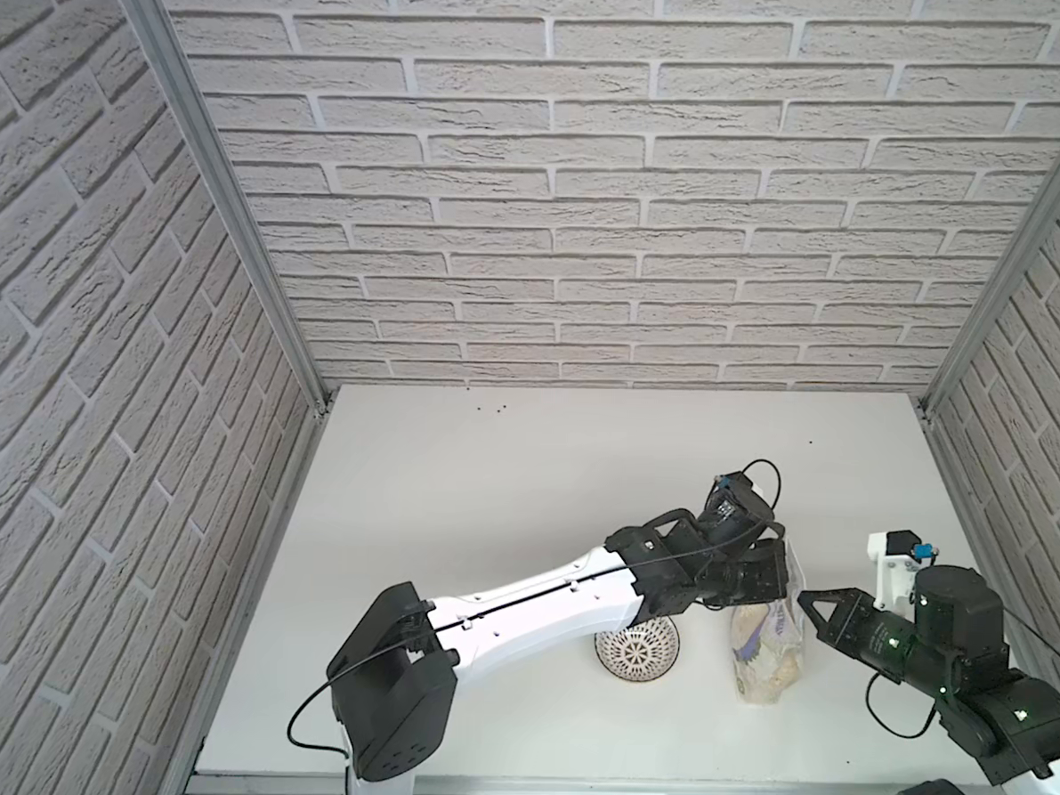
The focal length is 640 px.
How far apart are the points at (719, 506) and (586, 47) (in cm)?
60.6
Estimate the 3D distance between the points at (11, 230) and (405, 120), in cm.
46.6
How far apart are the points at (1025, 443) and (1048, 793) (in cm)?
67.5
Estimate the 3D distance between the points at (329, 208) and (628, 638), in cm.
77.5
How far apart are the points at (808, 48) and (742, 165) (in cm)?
15.6
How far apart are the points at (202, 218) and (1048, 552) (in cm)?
131.5
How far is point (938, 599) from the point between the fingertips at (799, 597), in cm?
21.0
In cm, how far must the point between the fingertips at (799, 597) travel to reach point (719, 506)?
23.7
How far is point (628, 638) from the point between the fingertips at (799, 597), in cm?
26.0
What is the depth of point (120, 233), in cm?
73.9
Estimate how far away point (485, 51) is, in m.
0.804
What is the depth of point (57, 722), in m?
0.663
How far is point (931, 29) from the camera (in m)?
0.789
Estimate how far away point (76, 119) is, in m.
0.670
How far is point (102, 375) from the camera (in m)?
0.710
